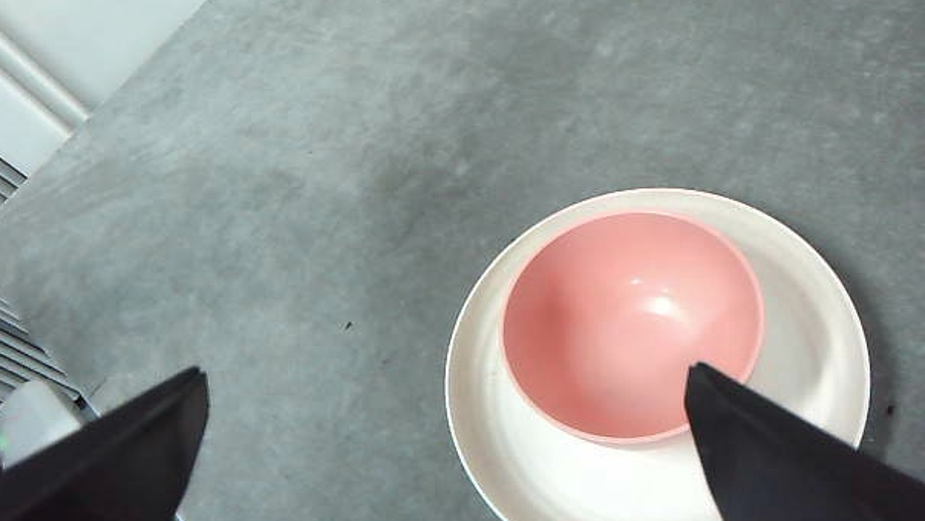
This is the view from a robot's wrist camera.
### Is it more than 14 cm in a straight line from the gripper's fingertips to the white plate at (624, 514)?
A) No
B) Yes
B) Yes

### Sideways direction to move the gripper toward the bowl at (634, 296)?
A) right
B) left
A) right

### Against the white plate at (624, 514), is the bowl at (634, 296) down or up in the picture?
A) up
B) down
A) up

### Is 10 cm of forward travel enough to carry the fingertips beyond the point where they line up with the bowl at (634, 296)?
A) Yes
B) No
B) No

